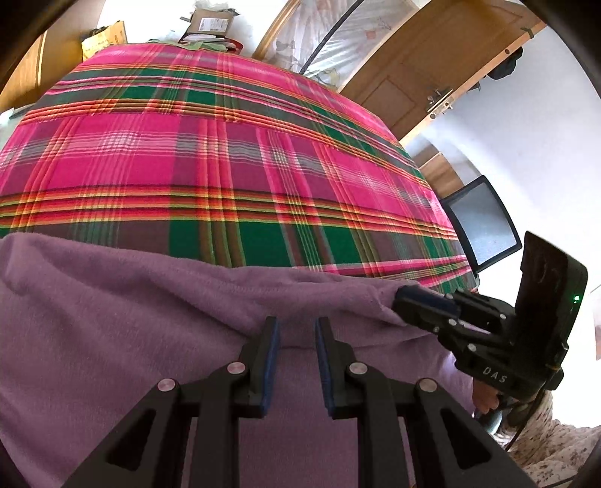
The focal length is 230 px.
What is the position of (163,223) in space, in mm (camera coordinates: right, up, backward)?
(-84, 25, -125)

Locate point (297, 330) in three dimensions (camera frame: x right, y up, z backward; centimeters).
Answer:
(0.0, -3.9, -13.1)

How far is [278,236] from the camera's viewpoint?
16.8 cm

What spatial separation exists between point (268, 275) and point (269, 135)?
0.557 feet

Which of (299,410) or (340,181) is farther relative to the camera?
(340,181)

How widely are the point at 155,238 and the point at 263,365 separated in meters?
0.099

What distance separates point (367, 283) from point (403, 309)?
3.5 centimetres

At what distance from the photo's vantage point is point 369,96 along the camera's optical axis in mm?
1182

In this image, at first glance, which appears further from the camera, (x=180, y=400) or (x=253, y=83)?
(x=253, y=83)

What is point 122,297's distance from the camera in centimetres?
9.0

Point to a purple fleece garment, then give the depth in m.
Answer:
(113,338), 0.078 m

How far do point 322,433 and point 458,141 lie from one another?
1.521 meters

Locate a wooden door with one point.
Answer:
(432, 64)

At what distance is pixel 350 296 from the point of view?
0.475ft

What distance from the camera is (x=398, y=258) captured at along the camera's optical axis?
243 mm

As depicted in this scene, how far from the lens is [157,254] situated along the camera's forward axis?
0.356 feet

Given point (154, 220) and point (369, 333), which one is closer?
point (154, 220)

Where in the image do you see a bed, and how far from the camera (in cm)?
[225,158], 17.4 cm

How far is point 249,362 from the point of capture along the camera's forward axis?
0.080 metres

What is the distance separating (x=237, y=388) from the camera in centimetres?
6.8
